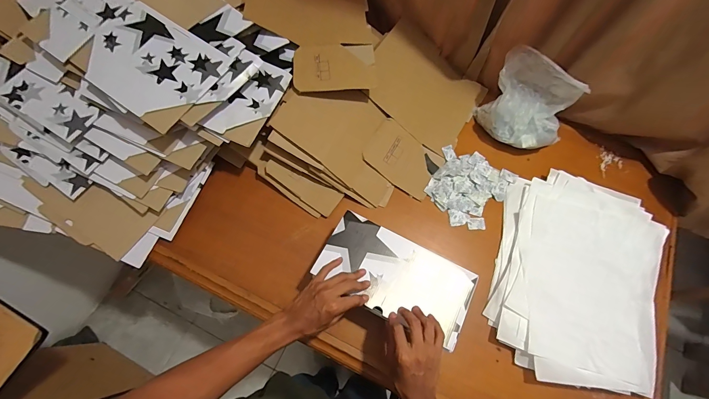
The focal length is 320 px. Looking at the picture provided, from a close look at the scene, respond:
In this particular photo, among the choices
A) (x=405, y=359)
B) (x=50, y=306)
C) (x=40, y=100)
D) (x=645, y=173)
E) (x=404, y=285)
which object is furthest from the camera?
(x=50, y=306)

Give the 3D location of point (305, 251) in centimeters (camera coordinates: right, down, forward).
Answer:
(-11.1, 11.8, 71.6)

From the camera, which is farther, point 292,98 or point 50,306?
point 50,306

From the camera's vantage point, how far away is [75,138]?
671 millimetres

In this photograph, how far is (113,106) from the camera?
25.75 inches

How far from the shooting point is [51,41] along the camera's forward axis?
2.218 ft

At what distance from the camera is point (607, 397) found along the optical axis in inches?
24.12

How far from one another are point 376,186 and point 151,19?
60.5 cm

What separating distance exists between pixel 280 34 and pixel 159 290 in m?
1.228

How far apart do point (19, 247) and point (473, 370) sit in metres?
1.386

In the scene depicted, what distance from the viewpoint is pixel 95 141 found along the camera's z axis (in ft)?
2.248

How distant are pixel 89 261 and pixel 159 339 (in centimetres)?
43.0

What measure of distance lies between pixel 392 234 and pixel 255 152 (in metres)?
0.386

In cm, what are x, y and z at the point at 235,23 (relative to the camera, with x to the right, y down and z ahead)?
(-26.4, -39.0, 70.2)

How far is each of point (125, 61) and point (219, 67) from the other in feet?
0.623

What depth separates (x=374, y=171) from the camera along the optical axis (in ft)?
2.502

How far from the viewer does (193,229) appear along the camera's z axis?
72.1 cm

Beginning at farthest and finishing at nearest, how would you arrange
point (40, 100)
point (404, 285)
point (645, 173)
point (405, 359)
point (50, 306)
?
point (50, 306), point (645, 173), point (40, 100), point (404, 285), point (405, 359)

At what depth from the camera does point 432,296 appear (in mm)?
577

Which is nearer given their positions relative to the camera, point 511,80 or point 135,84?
point 135,84

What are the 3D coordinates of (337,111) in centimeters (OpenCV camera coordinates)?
(-4.0, -20.8, 74.8)

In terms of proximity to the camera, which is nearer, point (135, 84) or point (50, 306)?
point (135, 84)

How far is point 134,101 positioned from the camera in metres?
0.615
